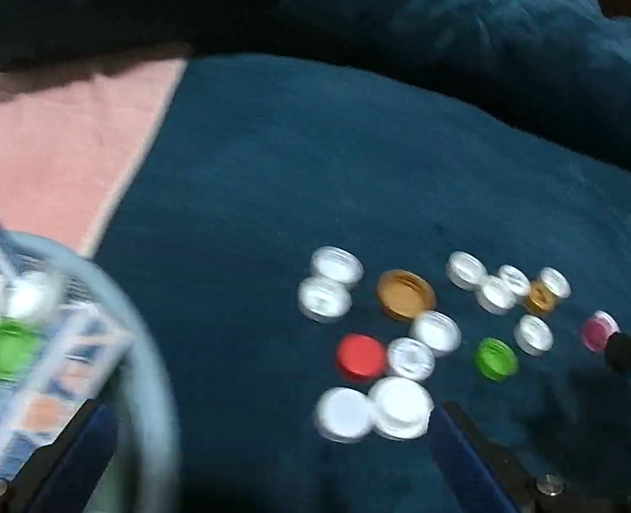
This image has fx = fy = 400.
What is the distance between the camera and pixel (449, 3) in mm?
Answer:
462
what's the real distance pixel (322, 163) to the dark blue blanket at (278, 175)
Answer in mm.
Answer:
49
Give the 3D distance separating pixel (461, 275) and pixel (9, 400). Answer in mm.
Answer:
307
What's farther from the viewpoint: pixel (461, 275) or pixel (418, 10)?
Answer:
pixel (418, 10)
